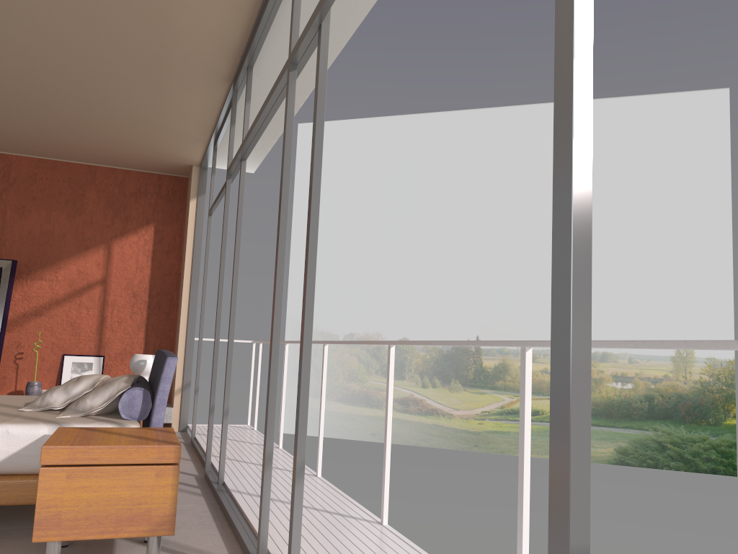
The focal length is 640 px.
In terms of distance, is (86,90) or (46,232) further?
(46,232)

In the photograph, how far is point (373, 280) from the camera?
2483 cm

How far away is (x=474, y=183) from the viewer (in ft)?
78.6

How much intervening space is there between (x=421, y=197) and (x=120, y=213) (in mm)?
17563

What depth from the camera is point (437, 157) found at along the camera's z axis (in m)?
24.6

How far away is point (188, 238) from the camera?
300 inches

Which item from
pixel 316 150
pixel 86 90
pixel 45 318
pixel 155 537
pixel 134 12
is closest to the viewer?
pixel 316 150

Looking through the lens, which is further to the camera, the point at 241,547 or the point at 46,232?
the point at 46,232

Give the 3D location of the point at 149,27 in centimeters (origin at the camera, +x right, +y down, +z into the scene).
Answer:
(-151, -171, 440)

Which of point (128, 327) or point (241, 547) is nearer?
point (241, 547)

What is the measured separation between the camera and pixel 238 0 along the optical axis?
13.1 feet

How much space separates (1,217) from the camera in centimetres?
748

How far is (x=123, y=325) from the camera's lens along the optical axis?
25.7 feet

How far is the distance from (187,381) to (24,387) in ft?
6.15

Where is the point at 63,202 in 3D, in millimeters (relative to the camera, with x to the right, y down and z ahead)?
(-3690, -902, 7726)

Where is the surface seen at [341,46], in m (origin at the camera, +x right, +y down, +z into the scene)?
(-0.19, -1.64, 4.55)

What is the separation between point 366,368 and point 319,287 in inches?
148

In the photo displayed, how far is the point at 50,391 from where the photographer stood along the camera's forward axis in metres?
4.02

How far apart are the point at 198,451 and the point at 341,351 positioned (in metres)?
19.2

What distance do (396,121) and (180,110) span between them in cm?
2015

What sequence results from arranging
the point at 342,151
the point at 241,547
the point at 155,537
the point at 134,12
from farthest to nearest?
1. the point at 342,151
2. the point at 134,12
3. the point at 241,547
4. the point at 155,537

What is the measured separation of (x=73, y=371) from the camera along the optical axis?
7.55 meters

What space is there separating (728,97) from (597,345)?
76.6 feet
